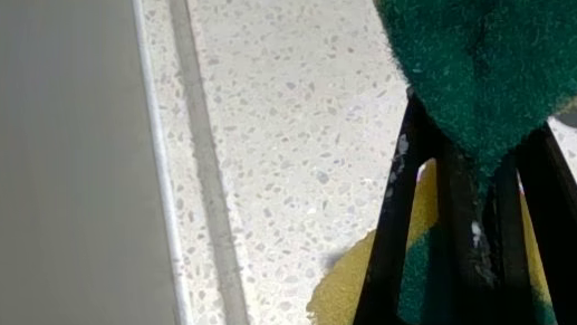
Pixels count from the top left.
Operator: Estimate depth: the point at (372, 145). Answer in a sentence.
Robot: The depth is 33.0 centimetres.
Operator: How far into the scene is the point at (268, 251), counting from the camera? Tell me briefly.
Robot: About 31.7 centimetres.
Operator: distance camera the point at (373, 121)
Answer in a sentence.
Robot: It's 33.6 centimetres away.
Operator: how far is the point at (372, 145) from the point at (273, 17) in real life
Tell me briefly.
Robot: Roughly 9.0 centimetres.
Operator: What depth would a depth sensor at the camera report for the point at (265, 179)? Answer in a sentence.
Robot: It's about 33.2 centimetres away.
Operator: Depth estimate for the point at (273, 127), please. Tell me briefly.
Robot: Depth: 34.3 centimetres.
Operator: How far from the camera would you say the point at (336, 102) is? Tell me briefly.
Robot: Roughly 34.4 centimetres from the viewpoint.
